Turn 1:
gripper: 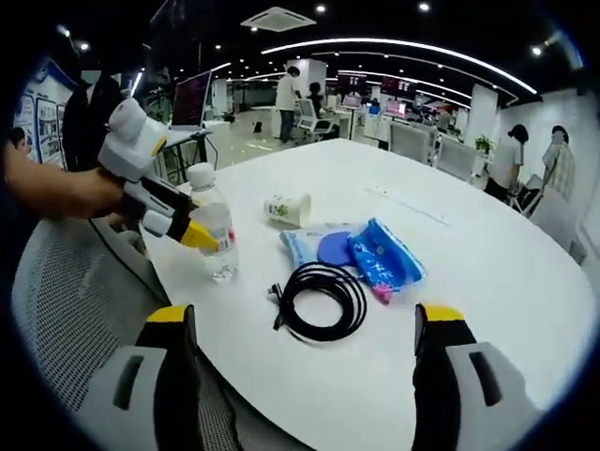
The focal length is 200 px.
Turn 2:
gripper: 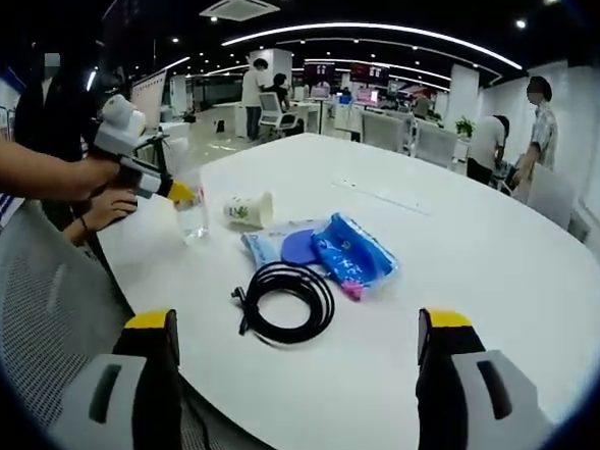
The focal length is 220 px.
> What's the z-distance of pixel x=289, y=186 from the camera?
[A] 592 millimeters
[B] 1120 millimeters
A
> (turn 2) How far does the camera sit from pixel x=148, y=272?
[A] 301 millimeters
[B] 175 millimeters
A
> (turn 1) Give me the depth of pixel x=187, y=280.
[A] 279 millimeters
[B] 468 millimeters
A
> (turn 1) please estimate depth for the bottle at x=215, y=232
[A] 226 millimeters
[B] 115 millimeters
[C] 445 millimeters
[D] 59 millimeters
A
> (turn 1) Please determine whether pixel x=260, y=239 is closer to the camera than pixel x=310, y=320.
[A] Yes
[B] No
B
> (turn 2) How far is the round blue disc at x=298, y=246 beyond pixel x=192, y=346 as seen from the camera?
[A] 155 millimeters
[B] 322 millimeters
A
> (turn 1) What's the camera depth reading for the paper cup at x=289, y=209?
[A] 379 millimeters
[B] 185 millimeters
A
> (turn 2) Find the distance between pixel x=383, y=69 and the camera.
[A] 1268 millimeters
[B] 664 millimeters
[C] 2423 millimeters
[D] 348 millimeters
C
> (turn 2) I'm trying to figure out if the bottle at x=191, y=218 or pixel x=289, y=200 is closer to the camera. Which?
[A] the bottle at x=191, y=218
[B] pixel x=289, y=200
A
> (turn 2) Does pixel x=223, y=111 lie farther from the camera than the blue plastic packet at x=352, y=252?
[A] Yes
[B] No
A
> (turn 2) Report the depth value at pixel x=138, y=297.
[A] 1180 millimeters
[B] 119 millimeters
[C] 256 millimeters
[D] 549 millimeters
C
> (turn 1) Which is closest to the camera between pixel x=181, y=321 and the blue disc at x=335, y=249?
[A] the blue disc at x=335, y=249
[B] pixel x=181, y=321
B
